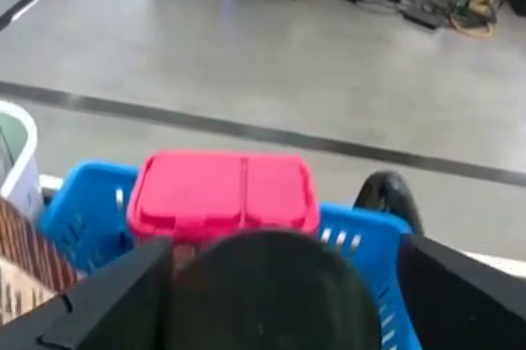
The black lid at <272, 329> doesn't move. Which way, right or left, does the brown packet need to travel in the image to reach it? right
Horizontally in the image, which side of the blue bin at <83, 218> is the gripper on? right
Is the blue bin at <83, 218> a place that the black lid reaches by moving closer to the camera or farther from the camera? farther
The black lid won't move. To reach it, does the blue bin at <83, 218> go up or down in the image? down
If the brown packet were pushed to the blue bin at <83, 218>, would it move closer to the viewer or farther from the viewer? farther
